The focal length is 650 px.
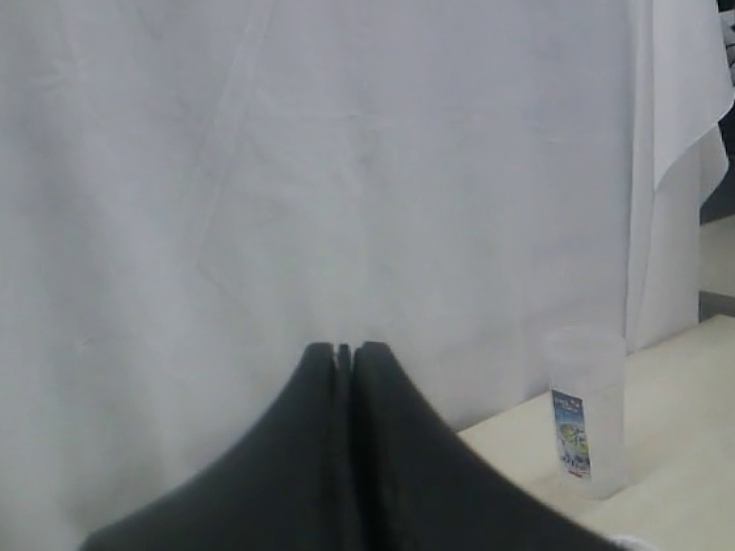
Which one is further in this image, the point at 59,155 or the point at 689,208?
the point at 689,208

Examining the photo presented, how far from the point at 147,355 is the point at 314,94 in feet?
1.073

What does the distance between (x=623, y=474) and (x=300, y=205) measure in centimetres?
45.6

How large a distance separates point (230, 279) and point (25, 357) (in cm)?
20.3

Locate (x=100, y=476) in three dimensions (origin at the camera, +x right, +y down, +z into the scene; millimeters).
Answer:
(-263, 197, 647)

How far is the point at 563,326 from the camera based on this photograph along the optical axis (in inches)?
37.66

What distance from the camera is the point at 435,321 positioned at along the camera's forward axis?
0.836m

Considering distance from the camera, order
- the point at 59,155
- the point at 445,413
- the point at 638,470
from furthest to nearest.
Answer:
the point at 445,413 > the point at 638,470 > the point at 59,155

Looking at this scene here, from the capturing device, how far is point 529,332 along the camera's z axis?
92.3cm

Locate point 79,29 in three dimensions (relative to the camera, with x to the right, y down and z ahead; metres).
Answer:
(-0.260, -0.223, 0.577)

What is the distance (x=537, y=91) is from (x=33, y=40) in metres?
0.595

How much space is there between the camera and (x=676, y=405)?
2.872ft

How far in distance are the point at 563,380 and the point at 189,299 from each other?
1.310 ft

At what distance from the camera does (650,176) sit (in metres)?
0.971

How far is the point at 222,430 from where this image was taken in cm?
71.0

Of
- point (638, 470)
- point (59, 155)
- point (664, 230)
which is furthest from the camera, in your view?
point (664, 230)

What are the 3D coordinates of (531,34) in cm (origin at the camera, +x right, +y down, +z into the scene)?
(21.2, -31.1, 83.3)

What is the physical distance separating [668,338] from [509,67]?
54.5 cm

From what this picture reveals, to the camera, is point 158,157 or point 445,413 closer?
point 158,157

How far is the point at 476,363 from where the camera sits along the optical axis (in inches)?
34.84

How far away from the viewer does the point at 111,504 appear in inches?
25.87

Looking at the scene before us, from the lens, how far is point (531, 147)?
0.865 m
